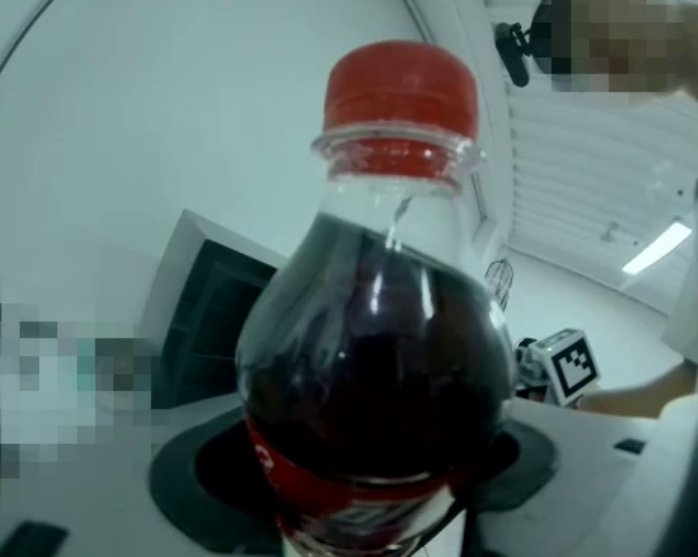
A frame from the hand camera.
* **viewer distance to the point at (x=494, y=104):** 134 cm
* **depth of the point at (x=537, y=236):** 278 cm
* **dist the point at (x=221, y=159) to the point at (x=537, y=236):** 388 cm
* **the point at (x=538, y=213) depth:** 234 cm
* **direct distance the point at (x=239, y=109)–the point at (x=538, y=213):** 331 cm
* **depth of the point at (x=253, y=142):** 68 cm
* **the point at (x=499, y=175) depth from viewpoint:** 200 cm
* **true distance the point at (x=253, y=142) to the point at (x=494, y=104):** 187 cm
